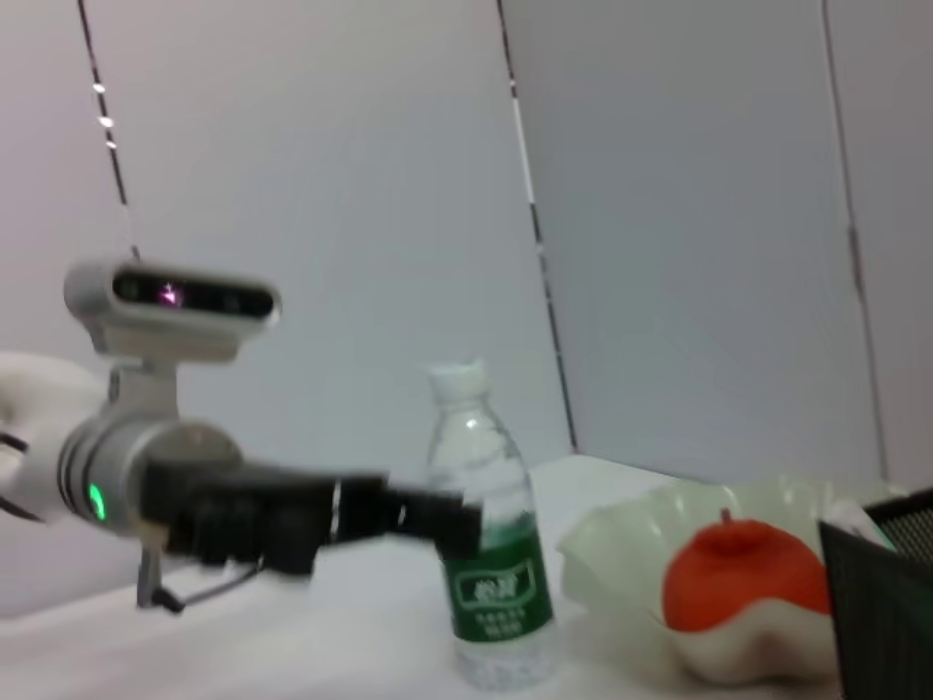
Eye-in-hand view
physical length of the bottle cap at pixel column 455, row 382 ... 30 millimeters.
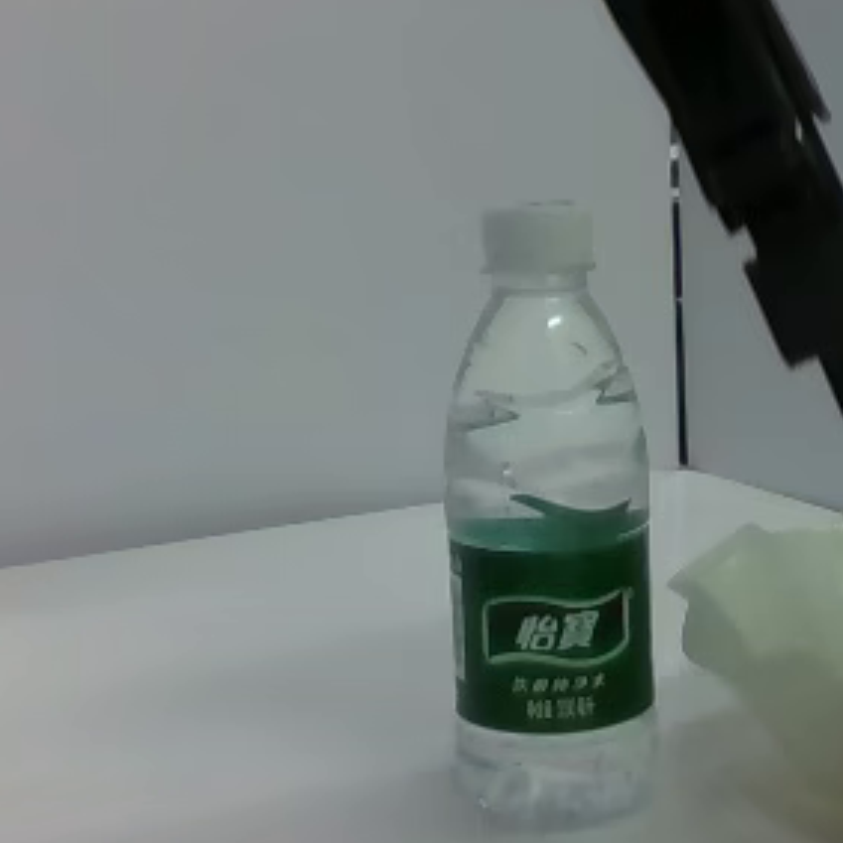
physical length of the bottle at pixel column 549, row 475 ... 178 millimeters.
